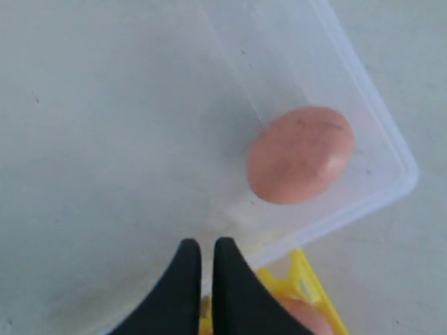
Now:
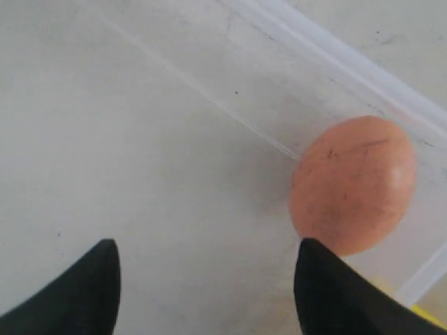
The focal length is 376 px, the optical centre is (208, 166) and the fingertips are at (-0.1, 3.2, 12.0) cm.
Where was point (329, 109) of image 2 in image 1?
[303, 95]
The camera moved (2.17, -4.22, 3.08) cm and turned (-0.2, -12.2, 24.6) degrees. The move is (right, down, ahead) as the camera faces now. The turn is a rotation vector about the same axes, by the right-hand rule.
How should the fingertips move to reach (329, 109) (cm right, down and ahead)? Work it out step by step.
In image 1: (303, 95)
Lens distortion: small
Without the rotation = (303, 95) rotated by (0.2, 12.2, -24.6) degrees = (349, 35)
Parallax in y = 35 − 109 = -74 px
Pixels from centre = 35 − 166 = -131 px
Depth = (focal length × move down − pixels from centre × move ahead) / parallax = (376 × (-4.22) − (-131) × 3.08) / (-74) = (-1586.72 − (-403.48)) / (-74) = -1183.24 / (-74) = 16.0 cm
Right of the camera = (x − centre x) × depth / focal length = (329 − 208) × 16.0 / 376 = 5.1 cm
Down from the camera = (y − centre y) × depth / focal length = (109 − 166) × 16.0 / 376 = -2.4 cm
From the fingertips = (right, down, depth) − fingertips = (5.1, -2.4, 16.0) − (-0.1, 3.2, 12.0) = (5.2, -5.6, 4.0) cm
Would the fingertips close on that exact spot? no
